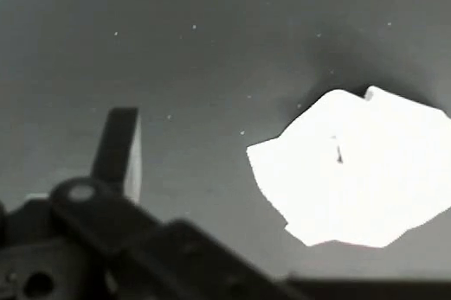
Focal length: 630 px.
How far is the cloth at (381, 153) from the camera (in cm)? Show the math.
True size ≈ 14.6 cm
Opposite edges: (281, 215), (446, 115)
Size in the image = √((446 − 281)² + (215 − 115)²) = 193 px
Distance from the camera = focal length × true size / size in the image = 630 × 14.6 / 193 = 47.7 cm
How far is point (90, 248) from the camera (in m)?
0.10
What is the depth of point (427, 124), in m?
0.46
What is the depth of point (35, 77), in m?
0.42
